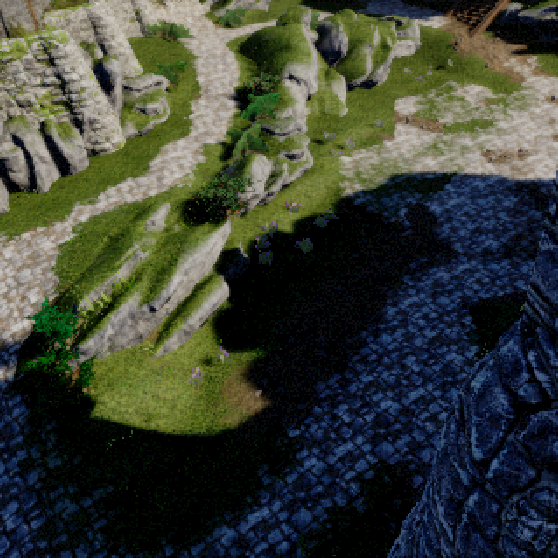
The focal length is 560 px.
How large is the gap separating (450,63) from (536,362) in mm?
33926

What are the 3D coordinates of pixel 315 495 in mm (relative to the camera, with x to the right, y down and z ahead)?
(908, 5318, 14408)

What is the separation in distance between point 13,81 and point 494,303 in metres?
19.8

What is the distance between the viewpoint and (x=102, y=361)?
16.5 meters

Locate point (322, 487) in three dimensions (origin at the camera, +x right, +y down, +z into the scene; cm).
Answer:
(109, 516, 1456)

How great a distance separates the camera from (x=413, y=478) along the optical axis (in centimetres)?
1450

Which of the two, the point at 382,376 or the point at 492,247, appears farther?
the point at 492,247

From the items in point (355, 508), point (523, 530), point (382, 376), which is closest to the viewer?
point (523, 530)

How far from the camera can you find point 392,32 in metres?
34.7

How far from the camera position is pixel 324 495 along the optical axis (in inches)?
567

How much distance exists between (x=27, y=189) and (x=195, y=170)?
6571 millimetres

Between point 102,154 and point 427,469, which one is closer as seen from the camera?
point 427,469

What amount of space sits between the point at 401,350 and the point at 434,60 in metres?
24.1

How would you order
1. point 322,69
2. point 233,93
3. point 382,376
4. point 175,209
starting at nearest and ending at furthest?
point 382,376
point 175,209
point 233,93
point 322,69

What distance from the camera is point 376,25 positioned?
3544 cm

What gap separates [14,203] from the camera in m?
21.6

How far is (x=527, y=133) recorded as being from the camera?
27.3m

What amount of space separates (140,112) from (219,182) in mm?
7385

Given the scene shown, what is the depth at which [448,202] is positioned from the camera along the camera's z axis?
2322cm

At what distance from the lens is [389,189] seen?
24.2 m

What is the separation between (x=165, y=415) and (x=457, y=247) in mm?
12362

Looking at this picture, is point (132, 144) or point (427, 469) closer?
point (427, 469)

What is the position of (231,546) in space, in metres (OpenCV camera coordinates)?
(-1.11, 6.19, 13.68)
